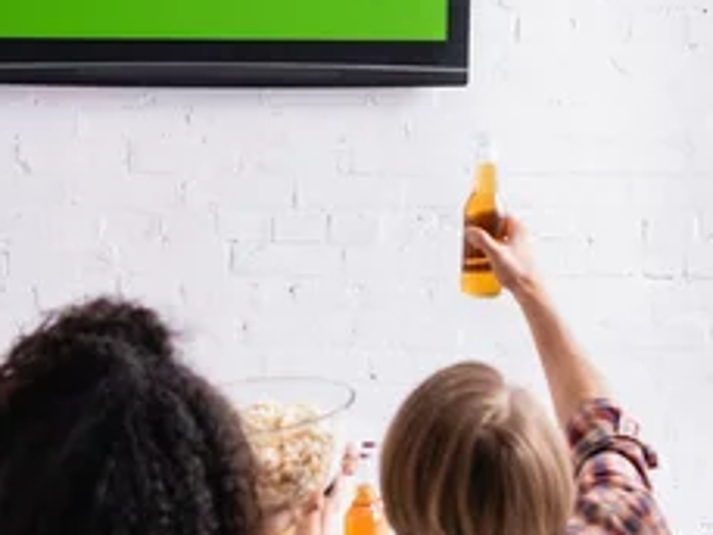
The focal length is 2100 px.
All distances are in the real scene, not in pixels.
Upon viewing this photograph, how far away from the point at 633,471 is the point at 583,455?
7cm

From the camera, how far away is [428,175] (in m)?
4.36

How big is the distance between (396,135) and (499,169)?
0.22m

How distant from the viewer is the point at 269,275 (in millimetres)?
4357

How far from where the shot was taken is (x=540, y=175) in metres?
4.40

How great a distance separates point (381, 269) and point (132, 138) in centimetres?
58

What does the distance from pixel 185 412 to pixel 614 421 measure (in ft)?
2.17

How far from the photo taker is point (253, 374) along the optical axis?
4.40 metres

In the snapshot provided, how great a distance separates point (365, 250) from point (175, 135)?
1.51 feet

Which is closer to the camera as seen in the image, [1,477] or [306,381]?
[1,477]

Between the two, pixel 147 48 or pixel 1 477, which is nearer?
pixel 1 477

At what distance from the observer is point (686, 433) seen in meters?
4.52

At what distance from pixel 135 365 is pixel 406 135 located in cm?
242

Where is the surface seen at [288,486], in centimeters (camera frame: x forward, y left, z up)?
(241, 8, -25)

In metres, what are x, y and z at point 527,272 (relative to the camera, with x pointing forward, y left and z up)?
(2.74, -0.22, -0.01)

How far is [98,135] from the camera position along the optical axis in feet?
14.0

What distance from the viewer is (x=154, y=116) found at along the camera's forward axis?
4.29 metres

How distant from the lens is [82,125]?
4275 millimetres

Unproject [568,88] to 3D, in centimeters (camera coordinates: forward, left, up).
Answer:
(437, -44, 37)

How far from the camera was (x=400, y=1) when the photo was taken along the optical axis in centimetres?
423
